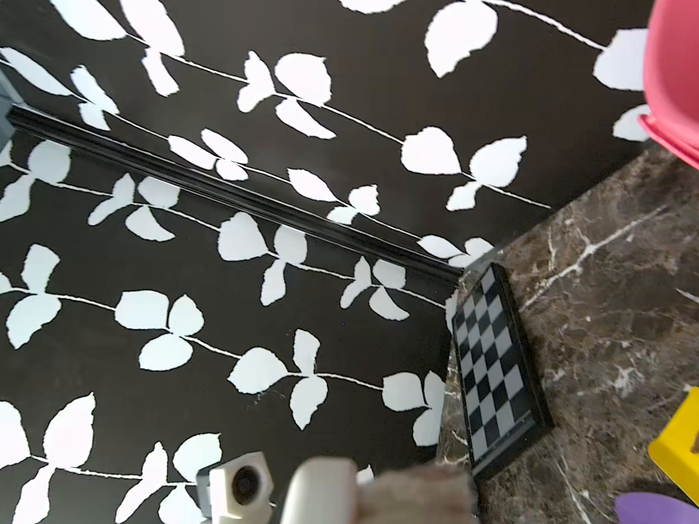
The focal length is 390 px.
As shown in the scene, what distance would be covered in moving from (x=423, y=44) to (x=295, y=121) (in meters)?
0.235

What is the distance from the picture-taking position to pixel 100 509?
629 millimetres

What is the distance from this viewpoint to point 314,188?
2.466 feet

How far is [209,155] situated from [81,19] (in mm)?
256

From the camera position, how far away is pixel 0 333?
2.222 ft

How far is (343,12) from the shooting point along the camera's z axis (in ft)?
1.444

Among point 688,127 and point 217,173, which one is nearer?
point 688,127

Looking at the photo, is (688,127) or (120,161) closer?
(688,127)

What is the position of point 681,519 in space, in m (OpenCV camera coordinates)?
(0.251, 0.180, 0.285)

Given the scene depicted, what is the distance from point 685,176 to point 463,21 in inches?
10.52

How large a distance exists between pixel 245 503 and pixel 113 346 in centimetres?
74.1

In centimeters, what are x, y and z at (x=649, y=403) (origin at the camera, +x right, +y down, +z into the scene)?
(27.3, 12.0, 34.5)

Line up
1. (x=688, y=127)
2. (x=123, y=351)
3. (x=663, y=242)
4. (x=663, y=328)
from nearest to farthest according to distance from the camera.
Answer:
(x=688, y=127), (x=663, y=328), (x=663, y=242), (x=123, y=351)

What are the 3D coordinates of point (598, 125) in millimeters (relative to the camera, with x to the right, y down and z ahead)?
(308, -157, 474)

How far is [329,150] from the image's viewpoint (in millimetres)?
648

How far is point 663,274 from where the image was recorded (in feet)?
1.213

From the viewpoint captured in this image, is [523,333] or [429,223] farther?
[429,223]

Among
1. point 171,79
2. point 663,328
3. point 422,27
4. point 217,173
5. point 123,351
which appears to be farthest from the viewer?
point 217,173

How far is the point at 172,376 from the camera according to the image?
2.336 ft

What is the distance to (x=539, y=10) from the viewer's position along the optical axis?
38.4cm

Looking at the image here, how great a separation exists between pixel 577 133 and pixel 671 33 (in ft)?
0.967

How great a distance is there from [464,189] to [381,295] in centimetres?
29.9

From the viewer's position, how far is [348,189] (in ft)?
2.386
